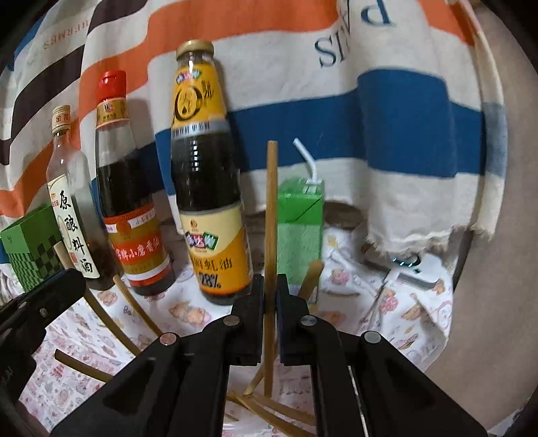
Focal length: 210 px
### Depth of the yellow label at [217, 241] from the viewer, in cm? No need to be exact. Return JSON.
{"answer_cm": 16}

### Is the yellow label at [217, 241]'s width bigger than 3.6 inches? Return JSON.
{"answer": false}

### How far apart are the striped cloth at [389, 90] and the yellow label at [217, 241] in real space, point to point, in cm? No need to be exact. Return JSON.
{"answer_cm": 16}

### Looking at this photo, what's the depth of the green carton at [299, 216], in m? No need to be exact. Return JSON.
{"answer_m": 0.15}

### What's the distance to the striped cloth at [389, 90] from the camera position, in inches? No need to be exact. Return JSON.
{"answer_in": 3}

